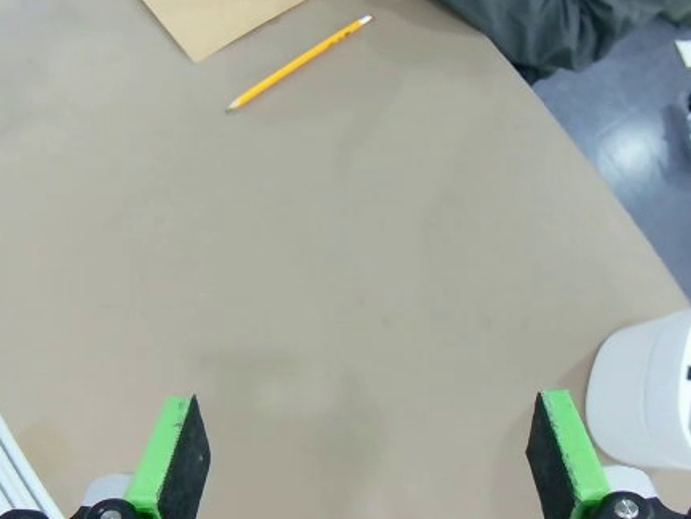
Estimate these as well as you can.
<question>How distant is the point at (431, 329) from the point at (409, 313), in centimeters?</question>
<answer>They're about 2.4 cm apart.</answer>
<question>I'm trying to tell which is farther from the camera, the point at (554, 18) or the point at (115, 205).</question>
<answer>I'd go with the point at (554, 18).</answer>
<question>Compute the depth of the point at (431, 329) in camera coordinates. (in centimeters)</question>
<answer>Depth: 49.0 cm.</answer>
<question>Tell me the distance from the viewpoint to the point at (444, 444). (in centimeters)</question>
<answer>Depth: 46.6 cm.</answer>
<question>How far would I have to move to get from the point at (115, 205) to the point at (292, 173) in a straight line, in centimeters?</question>
<answer>About 15.9 cm, straight-line.</answer>
